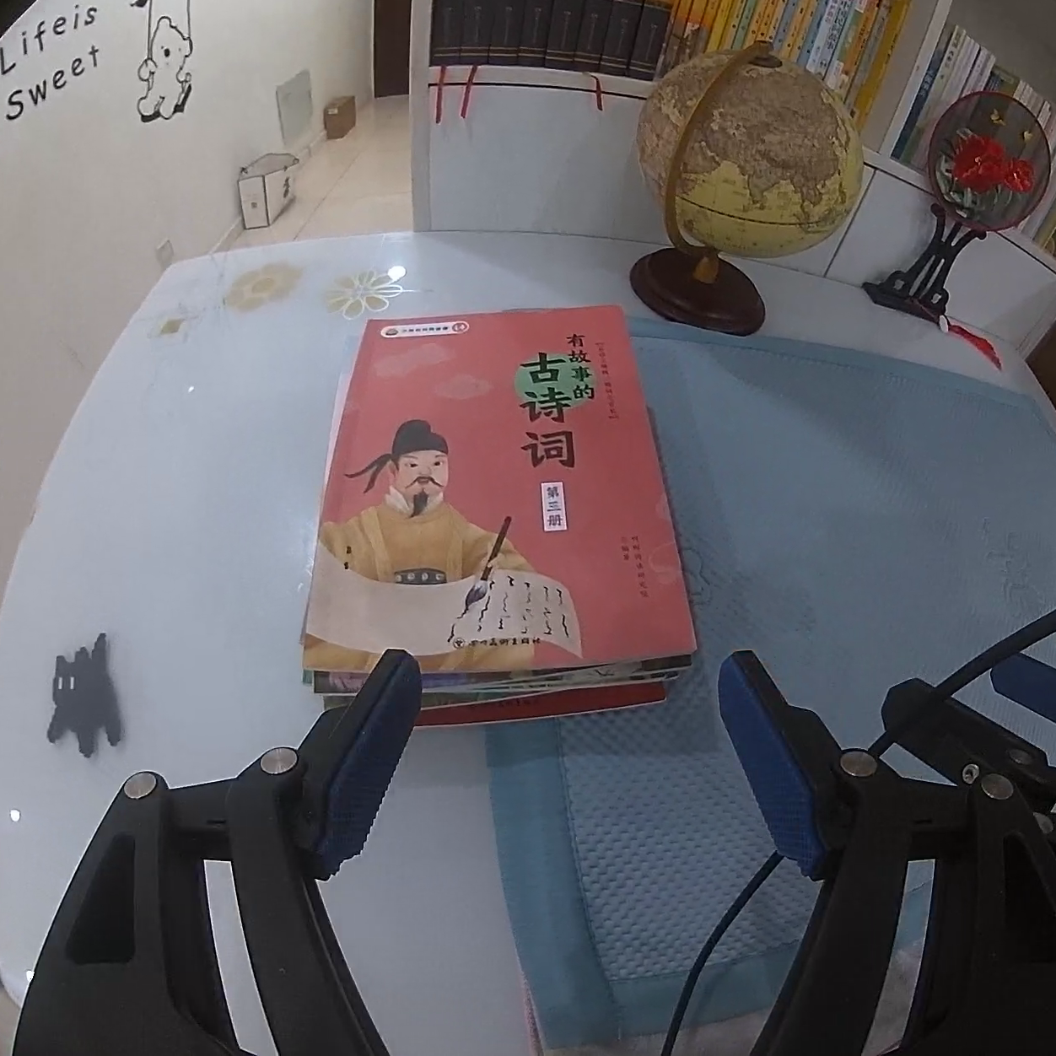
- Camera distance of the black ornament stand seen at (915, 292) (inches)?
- approximately 20.0 in
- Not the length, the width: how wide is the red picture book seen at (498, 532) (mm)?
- approximately 152 mm
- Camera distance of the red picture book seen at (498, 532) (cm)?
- approximately 21.4 cm
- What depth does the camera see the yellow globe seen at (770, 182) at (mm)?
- approximately 261 mm
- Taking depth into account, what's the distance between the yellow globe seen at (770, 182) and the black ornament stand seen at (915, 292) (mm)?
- approximately 413 mm
